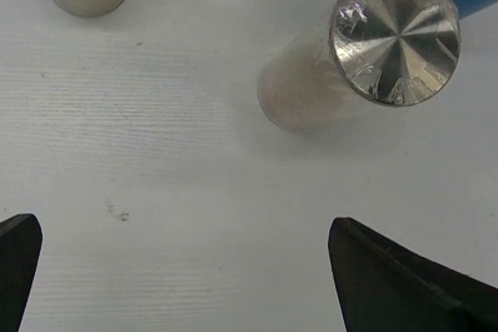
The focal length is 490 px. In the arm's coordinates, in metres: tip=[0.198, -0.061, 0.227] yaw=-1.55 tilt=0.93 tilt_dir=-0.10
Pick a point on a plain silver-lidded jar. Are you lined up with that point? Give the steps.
Plain silver-lidded jar: at (378, 43)
Spot straight below the gripper: (148, 204)
Gap right in the picture ≈ 0.100 m
Gap up in the picture ≈ 0.081 m
Picture right, in the arm's axes = (cos(yaw), sin(yaw)) = (cos(-1.55), sin(-1.55)) = (0.021, -1.000)
Picture up, in the arm's axes = (-sin(yaw), cos(yaw)) = (1.000, 0.021)
Move = gap right × picture right + gap up × picture up = 0.100 × (0.021, -1.000) + 0.081 × (1.000, 0.021) = (0.083, -0.098) m
New position = tip + move = (0.198, -0.061) + (0.083, -0.098) = (0.281, -0.159) m
Distance to move = √(0.083² + (-0.098)²) = 0.128 m
Lined up (within 0.02 m)? 0.128 ≥ 0.02, so no
